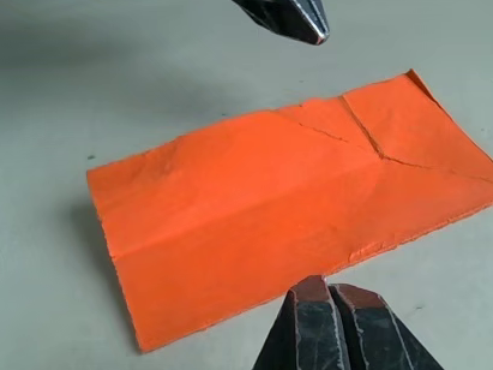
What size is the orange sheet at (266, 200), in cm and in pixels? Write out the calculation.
True size ≈ 14.7 cm
Edge pixels: (114, 262), (456, 125)
Size in the image = sqrt((456 - 114)^2 + (262 - 125)^2) = 368 px
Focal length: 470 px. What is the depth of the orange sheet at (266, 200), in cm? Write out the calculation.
Distance from the camera = focal length * true size / size in the image = 470 * 14.7 / 368 = 18.8 cm
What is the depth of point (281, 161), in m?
0.181
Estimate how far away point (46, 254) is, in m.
0.171
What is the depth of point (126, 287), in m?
0.156
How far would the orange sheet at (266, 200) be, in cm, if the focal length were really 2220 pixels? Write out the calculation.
Distance from the camera = focal length * true size / size in the image = 2220 * 14.7 / 368 = 88.7 cm
